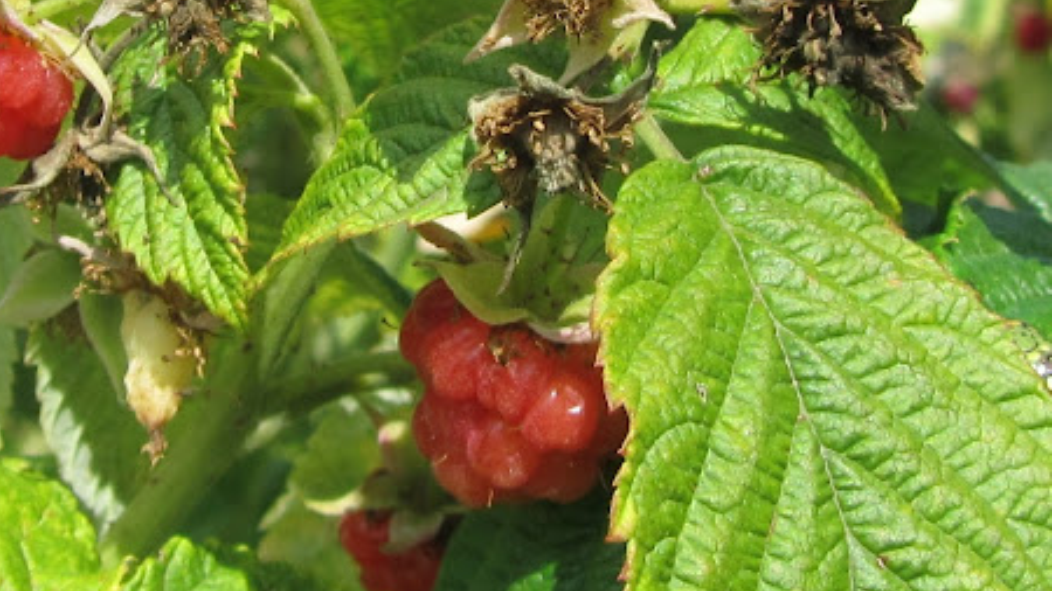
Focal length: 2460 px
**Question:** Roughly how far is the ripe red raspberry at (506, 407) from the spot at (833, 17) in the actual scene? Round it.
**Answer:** about 4 centimetres

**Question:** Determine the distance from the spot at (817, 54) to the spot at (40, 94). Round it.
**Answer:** about 6 centimetres

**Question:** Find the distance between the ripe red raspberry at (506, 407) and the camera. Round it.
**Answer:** about 20 centimetres

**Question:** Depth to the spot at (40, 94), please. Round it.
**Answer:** about 21 centimetres

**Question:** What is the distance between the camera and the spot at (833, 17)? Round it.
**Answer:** about 20 centimetres

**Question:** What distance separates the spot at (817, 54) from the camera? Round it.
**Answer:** about 20 centimetres

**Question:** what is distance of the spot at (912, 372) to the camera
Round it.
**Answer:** about 19 centimetres

